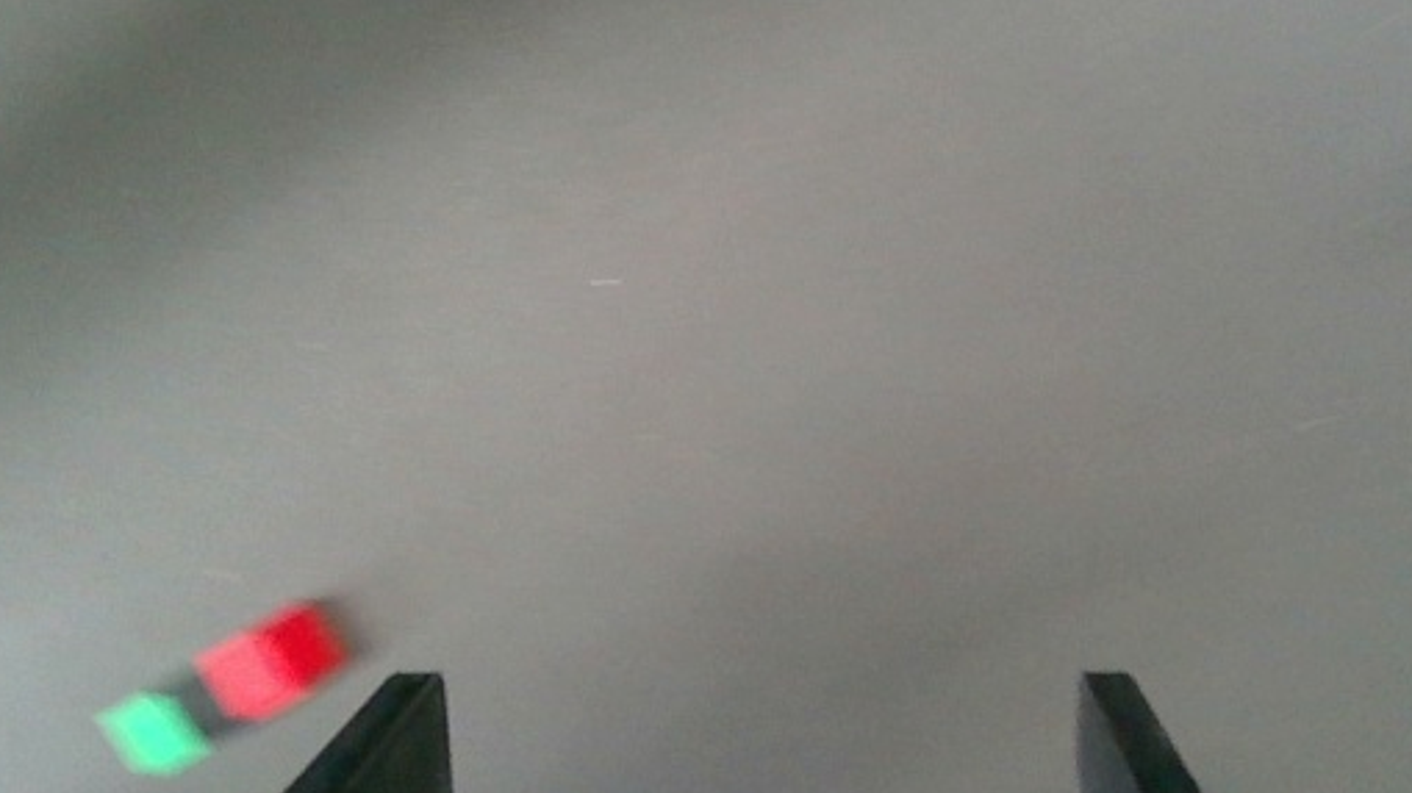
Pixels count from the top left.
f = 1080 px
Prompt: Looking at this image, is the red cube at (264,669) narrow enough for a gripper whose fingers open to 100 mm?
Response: Yes

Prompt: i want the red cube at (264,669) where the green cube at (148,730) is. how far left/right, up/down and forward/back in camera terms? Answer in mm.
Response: Left by 83 mm, down by 46 mm and forward by 44 mm

